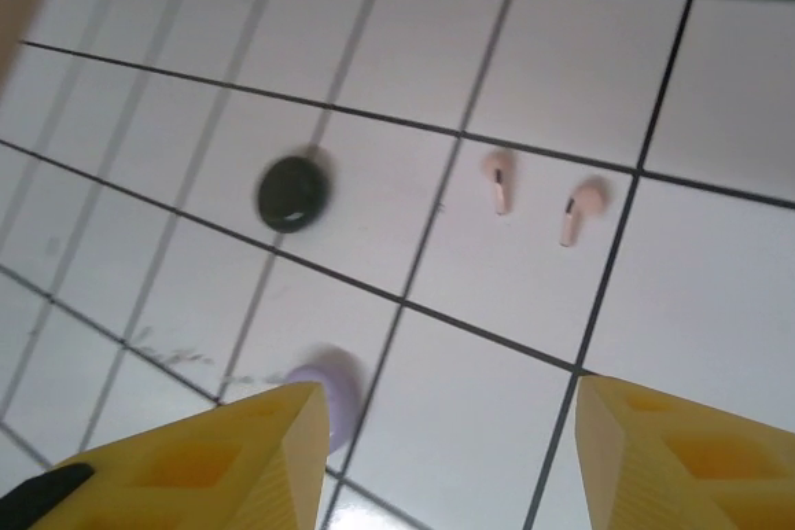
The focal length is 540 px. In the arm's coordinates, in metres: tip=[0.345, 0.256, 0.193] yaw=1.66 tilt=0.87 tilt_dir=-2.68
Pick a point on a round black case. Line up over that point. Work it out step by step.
Round black case: pixel (291, 192)
Going straight down, the gripper lands at: (604, 395)
Gap right in the picture ≈ -0.167 m
Gap up in the picture ≈ 0.119 m
Picture right, in the arm's axes = (cos(yaw), sin(yaw)) = (cos(1.66), sin(1.66)) = (-0.089, 0.996)
Picture up, in the arm's axes = (-sin(yaw), cos(yaw)) = (-0.996, -0.089)
Move = gap right × picture right + gap up × picture up = -0.167 × (-0.089, 0.996) + 0.119 × (-0.996, -0.089) = (-0.104, -0.177) m
Target = tip + move = (0.345, 0.256) + (-0.104, -0.177) = (0.241, 0.079) m
Length of the move = √((-0.104)² + (-0.177)²) = 0.205 m
Lined up before moving (within 0.02 m)? 0.205 ≥ 0.02, so no
